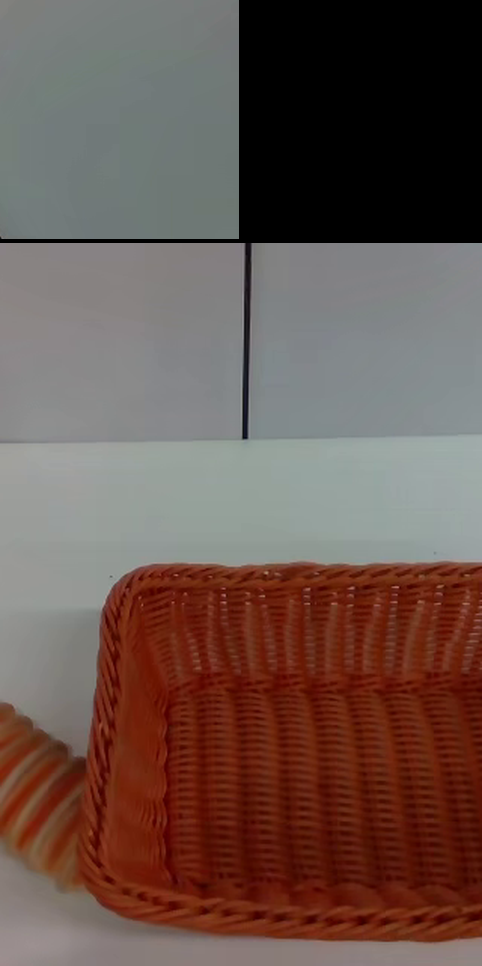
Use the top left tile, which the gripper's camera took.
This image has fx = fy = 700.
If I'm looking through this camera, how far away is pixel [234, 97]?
Approximately 12.0in.

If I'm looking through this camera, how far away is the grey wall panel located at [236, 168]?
Approximately 11.9in.

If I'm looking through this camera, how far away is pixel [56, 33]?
Approximately 12.4in.

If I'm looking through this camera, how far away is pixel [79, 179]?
Approximately 12.0in.

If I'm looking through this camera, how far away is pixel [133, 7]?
Approximately 12.3in.

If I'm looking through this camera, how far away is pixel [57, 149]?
Approximately 12.1in.

